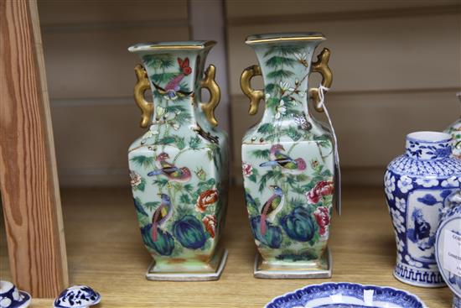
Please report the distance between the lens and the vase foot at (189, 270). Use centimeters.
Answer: 95.1
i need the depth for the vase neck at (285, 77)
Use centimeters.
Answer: 89.6
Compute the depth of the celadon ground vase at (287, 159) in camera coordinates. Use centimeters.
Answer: 89.3
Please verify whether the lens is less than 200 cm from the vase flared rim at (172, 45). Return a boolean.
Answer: true
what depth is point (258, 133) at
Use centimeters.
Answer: 90.3
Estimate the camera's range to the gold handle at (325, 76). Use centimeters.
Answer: 91.5
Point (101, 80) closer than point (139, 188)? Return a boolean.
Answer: false
